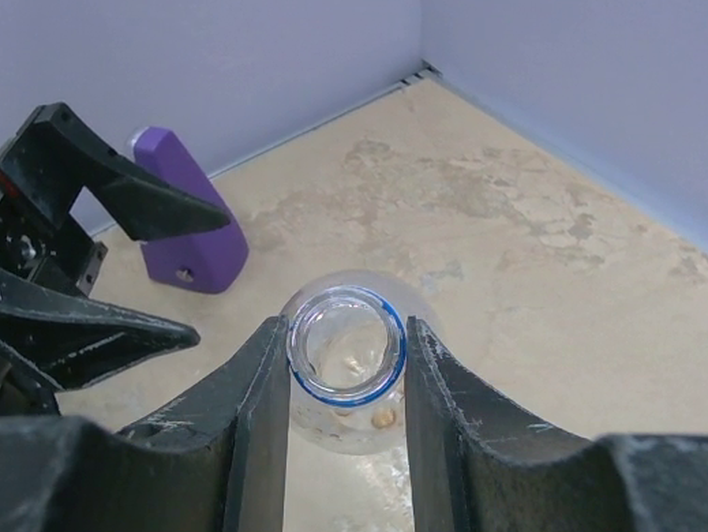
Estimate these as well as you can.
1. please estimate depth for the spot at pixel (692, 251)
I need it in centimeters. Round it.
Roughly 63 centimeters.
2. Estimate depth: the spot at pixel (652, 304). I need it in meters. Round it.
Roughly 0.59 meters.
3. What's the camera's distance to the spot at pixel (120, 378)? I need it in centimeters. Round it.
Roughly 59 centimeters.
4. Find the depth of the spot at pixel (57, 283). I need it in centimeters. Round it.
Roughly 31 centimeters.
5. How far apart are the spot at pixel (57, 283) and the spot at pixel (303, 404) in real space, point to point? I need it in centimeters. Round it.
Roughly 22 centimeters.
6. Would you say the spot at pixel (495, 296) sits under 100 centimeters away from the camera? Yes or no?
Yes.
